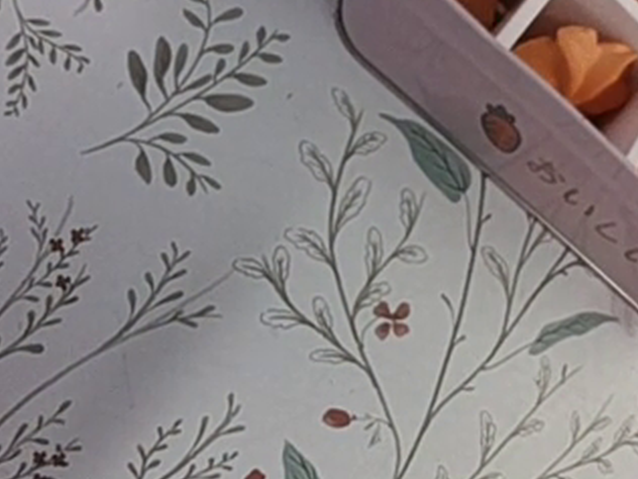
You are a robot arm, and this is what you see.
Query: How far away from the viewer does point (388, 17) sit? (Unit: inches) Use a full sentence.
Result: Point (388, 17) appears at a camera distance of 7.0 inches.
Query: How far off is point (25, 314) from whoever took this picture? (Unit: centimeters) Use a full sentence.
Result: From the viewpoint of this photo, point (25, 314) is 18.0 centimeters away.
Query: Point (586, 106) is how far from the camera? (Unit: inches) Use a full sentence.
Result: Relative to the camera, point (586, 106) sits at a depth of 7.2 inches.
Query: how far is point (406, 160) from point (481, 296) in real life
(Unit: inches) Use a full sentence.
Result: From point (481, 296) to point (406, 160) it is 1.9 inches.
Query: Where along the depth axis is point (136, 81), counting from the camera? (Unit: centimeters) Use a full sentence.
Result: From the viewpoint of this photo, point (136, 81) is 19.2 centimeters away.
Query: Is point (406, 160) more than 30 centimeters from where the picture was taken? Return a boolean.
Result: false
